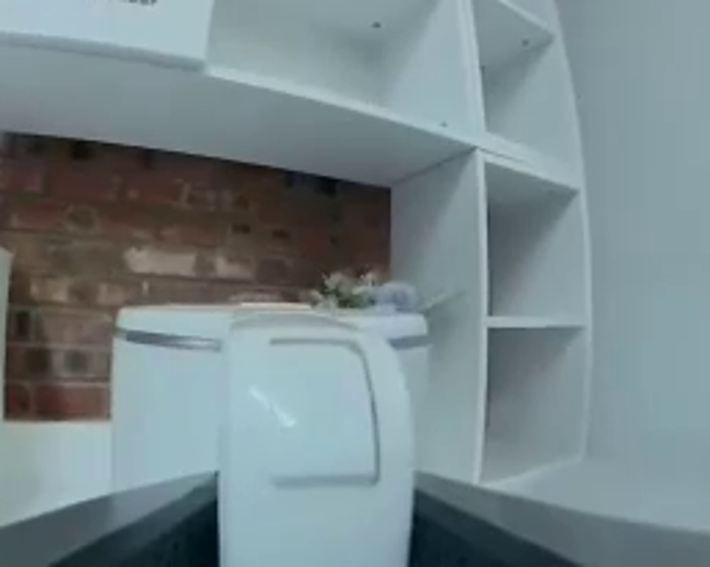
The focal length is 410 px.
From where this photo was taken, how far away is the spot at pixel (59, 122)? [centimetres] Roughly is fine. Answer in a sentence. Along the camera's viewing axis, the spot at pixel (59, 122) is 48 centimetres out.
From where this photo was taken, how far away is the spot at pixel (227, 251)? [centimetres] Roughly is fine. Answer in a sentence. Along the camera's viewing axis, the spot at pixel (227, 251) is 72 centimetres out.
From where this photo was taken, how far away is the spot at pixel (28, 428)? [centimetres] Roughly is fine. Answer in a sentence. Along the camera's viewing axis, the spot at pixel (28, 428) is 47 centimetres out.
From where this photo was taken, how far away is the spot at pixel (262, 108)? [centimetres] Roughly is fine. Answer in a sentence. Along the camera's viewing axis, the spot at pixel (262, 108) is 48 centimetres out.
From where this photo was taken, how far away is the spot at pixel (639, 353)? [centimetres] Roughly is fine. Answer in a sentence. Along the camera's viewing axis, the spot at pixel (639, 353) is 97 centimetres out.
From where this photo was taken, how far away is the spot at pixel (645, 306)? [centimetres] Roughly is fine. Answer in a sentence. Along the camera's viewing axis, the spot at pixel (645, 306) is 97 centimetres out.
